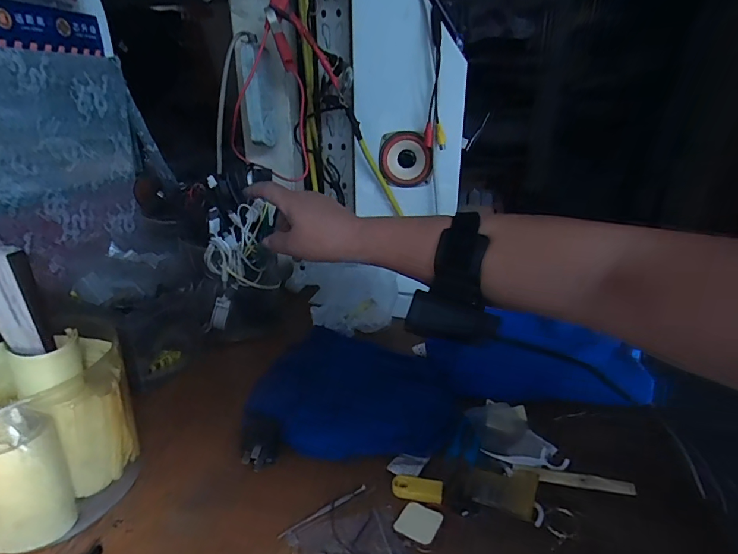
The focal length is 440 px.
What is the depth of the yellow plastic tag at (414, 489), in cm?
35.2
